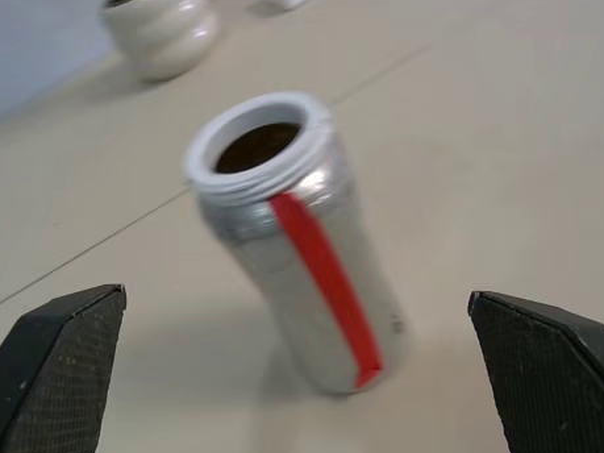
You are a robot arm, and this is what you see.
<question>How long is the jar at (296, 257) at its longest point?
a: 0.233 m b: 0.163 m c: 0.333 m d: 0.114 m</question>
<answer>d: 0.114 m</answer>
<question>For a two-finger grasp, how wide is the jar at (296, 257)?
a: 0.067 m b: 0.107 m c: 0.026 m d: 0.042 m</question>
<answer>d: 0.042 m</answer>
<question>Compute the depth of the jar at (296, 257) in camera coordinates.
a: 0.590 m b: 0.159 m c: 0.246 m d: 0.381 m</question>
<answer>b: 0.159 m</answer>
